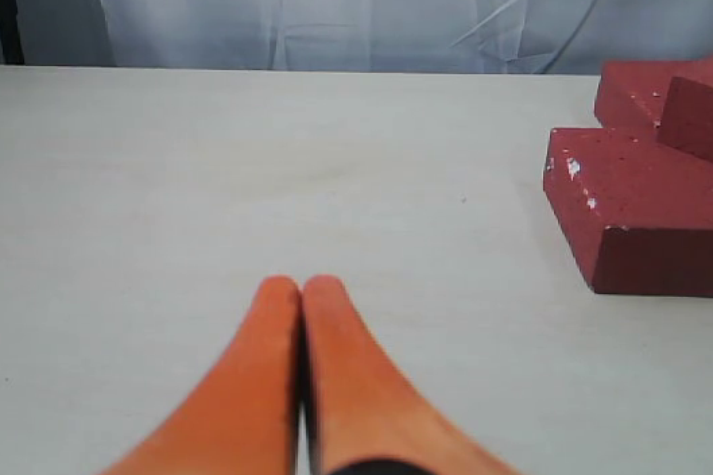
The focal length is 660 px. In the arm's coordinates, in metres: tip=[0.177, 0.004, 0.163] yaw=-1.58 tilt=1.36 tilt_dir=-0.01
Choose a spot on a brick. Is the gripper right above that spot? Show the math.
Brick: pixel (638, 203)
Where the gripper would land: below the picture
Offset right in the picture ≈ 0.200 m
Offset up in the picture ≈ 0.228 m
Picture right, in the arm's axes = (cos(yaw), sin(yaw)) = (cos(-1.58), sin(-1.58)) = (-0.009, -1.000)
Picture up, in the arm's axes = (-sin(yaw), cos(yaw)) = (1.000, -0.009)
Move = offset right × picture right + offset up × picture up = 0.200 × (-0.009, -1.000) + 0.228 × (1.000, -0.009) = (0.226, -0.202) m
Goal = tip + move = (0.177, 0.004) + (0.226, -0.202) = (0.403, -0.198) m
Distance to move = √(0.226² + (-0.202)²) = 0.303 m
Lined up (within 0.02 m)? 0.303 ≥ 0.02, so no
